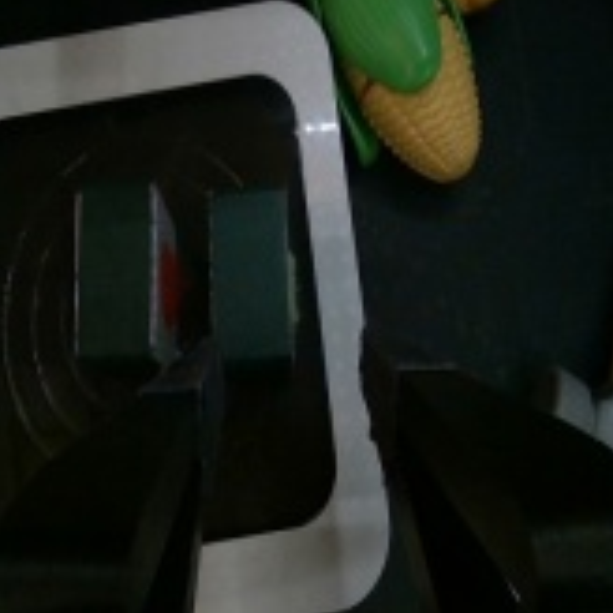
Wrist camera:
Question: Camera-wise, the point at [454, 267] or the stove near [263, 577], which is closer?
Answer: The stove near [263, 577]

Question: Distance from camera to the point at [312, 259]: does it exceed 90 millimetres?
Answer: Yes

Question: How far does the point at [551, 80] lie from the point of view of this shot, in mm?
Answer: 222 millimetres

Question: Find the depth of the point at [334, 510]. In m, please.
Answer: 0.182 metres

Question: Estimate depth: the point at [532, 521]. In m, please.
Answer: 0.076 metres

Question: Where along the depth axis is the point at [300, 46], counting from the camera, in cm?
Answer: 20.1 centimetres

